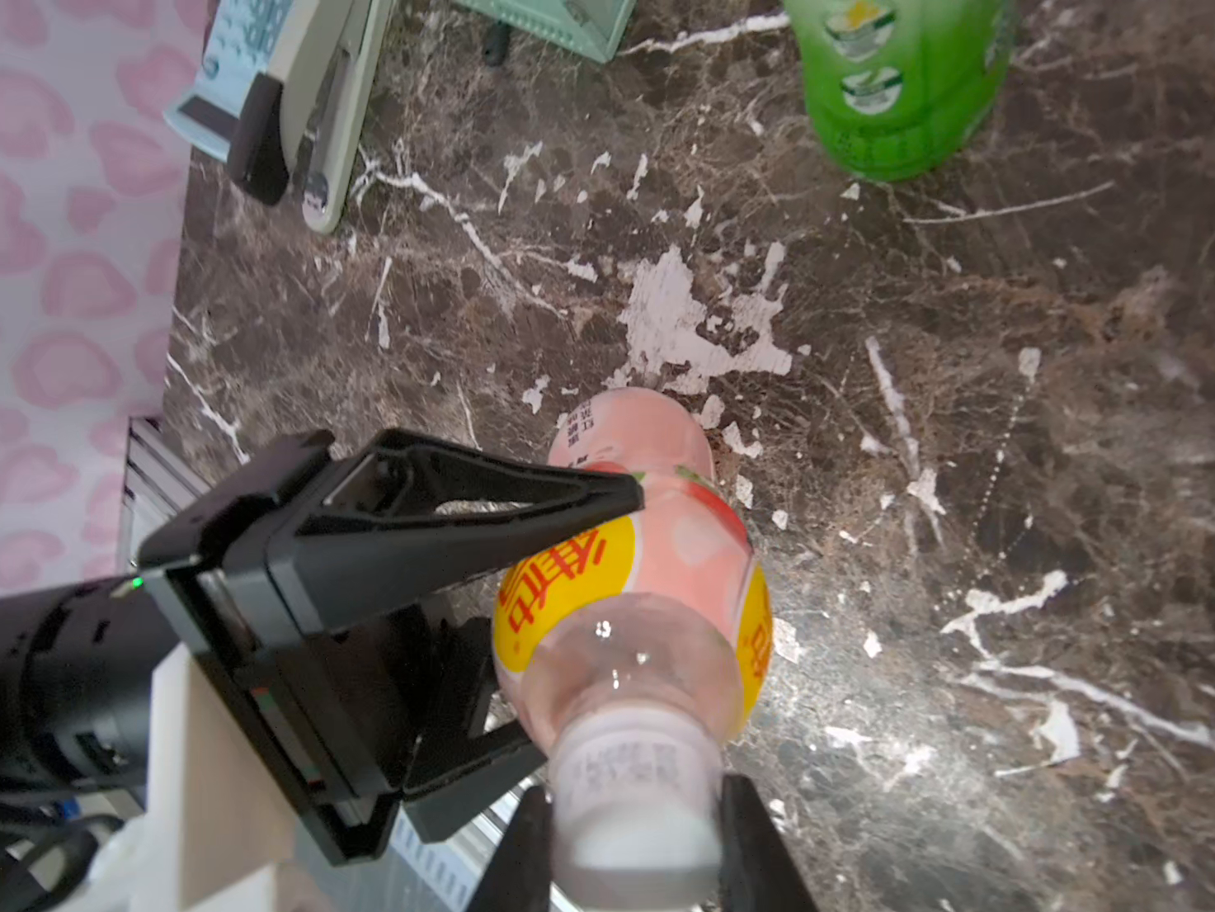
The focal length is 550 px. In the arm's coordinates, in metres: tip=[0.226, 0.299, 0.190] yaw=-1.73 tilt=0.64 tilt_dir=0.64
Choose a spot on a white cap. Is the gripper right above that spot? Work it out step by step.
White cap: pixel (635, 761)
Where the gripper would land: (636, 813)
Offset right in the image ≈ 0.004 m
Offset up in the image ≈ 0.013 m
Image right, in the arm's axes = (cos(yaw), sin(yaw)) = (cos(-1.73), sin(-1.73)) = (-0.159, -0.987)
Image up, in the arm's axes = (-sin(yaw), cos(yaw)) = (0.987, -0.159)
Move = offset right * image right + offset up * image up = 0.004 * (-0.159, -0.987) + 0.013 * (0.987, -0.159) = (0.012, -0.006) m
Goal = tip + move = (0.226, 0.299) + (0.012, -0.006) = (0.238, 0.293) m
Length of the move = sqrt(0.012^2 + (-0.006)^2) = 0.013 m
Lined up (within 0.02 m)? 0.013 < 0.02, so yes
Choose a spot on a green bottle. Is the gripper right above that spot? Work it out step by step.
Green bottle: pixel (905, 63)
Where the gripper would land: (636, 813)
Offset right in the image ≈ 0.034 m
Offset up in the image ≈ 0.167 m
Image right, in the arm's axes = (cos(yaw), sin(yaw)) = (cos(-1.73), sin(-1.73)) = (-0.159, -0.987)
Image up, in the arm's axes = (-sin(yaw), cos(yaw)) = (0.987, -0.159)
Move = offset right * image right + offset up * image up = 0.034 * (-0.159, -0.987) + 0.167 * (0.987, -0.159) = (0.159, -0.060) m
Goal = tip + move = (0.226, 0.299) + (0.159, -0.060) = (0.385, 0.239) m
Length of the move = sqrt(0.159^2 + (-0.060)^2) = 0.170 m
Lined up (within 0.02 m)? 0.170 >= 0.02, so no
